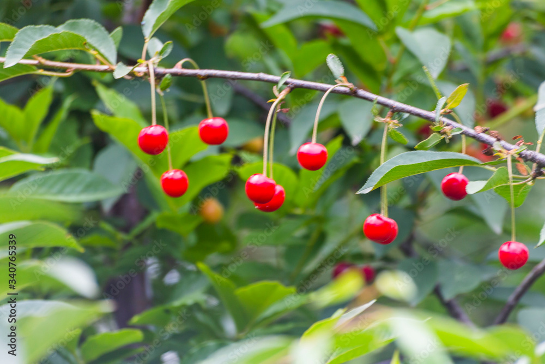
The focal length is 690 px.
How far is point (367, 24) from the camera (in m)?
0.568
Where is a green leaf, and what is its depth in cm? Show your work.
Position in the image: (414, 166)
Edge pixels: (356, 192), (477, 159)
Apparent size = sqrt((477 - 356)^2 + (192 - 159)^2) = 125 px
Physical size ≈ 6.3 cm
Depth = focal length * physical size / apparent size = 690 * 6.3 / 125 = 34.8 cm
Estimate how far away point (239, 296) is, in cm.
48.4
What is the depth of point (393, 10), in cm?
57.1
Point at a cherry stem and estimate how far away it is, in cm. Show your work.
Position in the image: (382, 160)
Edge pixels: (383, 216), (385, 122)
Apparent size = sqrt((385 - 383)^2 + (216 - 122)^2) = 94 px
Physical size ≈ 5.3 cm
Depth = focal length * physical size / apparent size = 690 * 5.3 / 94 = 38.9 cm
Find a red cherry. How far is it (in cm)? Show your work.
Position in the image: (380, 228)
Edge pixels: (364, 222), (397, 236)
Apparent size = sqrt((397 - 364)^2 + (236 - 222)^2) = 36 px
Physical size ≈ 2.0 cm
Depth = focal length * physical size / apparent size = 690 * 2.0 / 36 = 38.3 cm
